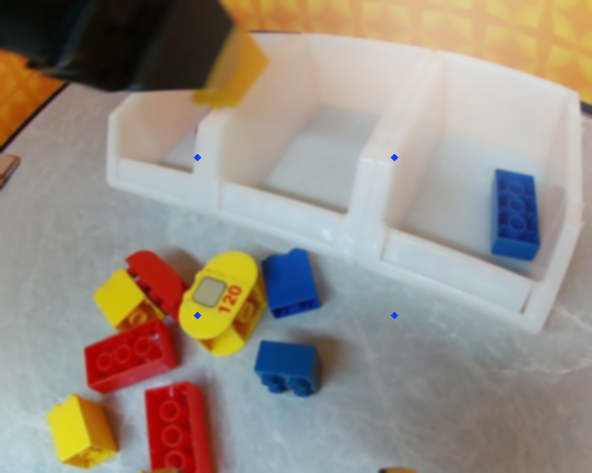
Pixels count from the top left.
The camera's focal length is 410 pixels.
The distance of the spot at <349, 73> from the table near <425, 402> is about 0.269 m.
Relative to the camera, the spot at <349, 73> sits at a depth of 0.338 m.
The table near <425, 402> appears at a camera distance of 0.214 m.
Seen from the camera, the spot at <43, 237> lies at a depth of 0.374 m.
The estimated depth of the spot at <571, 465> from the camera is 0.166 m.
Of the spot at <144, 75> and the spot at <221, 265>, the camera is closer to the spot at <144, 75>.
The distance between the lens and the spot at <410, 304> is 0.253 m.
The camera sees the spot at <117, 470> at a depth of 0.220 m.
